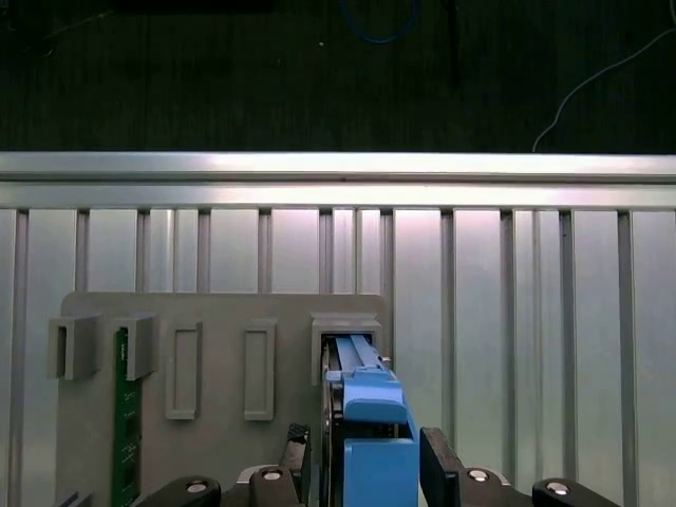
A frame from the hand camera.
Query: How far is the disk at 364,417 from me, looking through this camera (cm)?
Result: Maybe 11 cm.
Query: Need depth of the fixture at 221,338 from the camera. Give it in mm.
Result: Its depth is about 258 mm.
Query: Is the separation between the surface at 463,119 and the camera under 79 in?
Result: yes
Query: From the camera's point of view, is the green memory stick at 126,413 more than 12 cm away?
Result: yes
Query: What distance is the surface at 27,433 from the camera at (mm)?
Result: Close to 264 mm.
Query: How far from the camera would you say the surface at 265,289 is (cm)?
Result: It's roughly 27 cm from the lens.
